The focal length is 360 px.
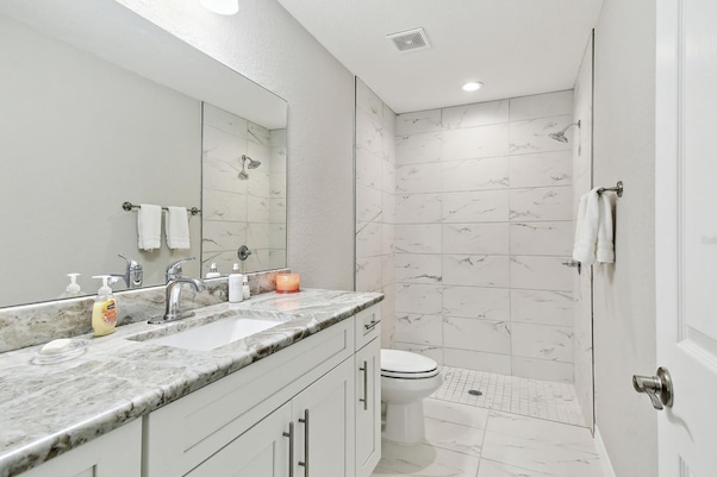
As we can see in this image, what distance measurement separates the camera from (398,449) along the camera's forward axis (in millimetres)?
2064

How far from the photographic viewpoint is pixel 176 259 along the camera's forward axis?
53.7 inches

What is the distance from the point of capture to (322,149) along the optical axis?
2.27 metres

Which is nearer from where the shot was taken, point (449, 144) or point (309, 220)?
point (309, 220)

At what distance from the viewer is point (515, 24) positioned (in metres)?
2.05

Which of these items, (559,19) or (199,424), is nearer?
(199,424)

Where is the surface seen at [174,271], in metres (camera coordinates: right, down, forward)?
(-0.68, 0.12, 1.34)

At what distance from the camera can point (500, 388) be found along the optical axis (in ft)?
9.45

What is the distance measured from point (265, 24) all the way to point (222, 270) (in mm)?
1224

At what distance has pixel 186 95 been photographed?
1426mm

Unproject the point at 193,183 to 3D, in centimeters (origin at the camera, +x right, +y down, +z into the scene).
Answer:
(-65, -22, 144)

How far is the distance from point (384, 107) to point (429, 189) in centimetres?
85

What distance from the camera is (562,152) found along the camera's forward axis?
2.94m

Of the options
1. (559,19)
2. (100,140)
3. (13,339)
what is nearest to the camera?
(13,339)

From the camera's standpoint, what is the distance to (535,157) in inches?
119

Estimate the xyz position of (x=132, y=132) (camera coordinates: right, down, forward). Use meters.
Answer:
(-0.76, -0.35, 1.22)

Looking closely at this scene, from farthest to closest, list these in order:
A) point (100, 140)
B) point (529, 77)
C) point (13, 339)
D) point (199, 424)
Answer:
1. point (529, 77)
2. point (100, 140)
3. point (13, 339)
4. point (199, 424)

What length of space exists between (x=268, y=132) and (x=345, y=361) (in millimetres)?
1164

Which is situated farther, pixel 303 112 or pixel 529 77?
pixel 529 77

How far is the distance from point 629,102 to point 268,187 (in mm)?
1577

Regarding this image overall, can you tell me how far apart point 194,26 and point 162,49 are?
194 mm

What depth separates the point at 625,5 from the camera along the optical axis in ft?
4.69

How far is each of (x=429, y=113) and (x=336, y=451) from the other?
297 cm
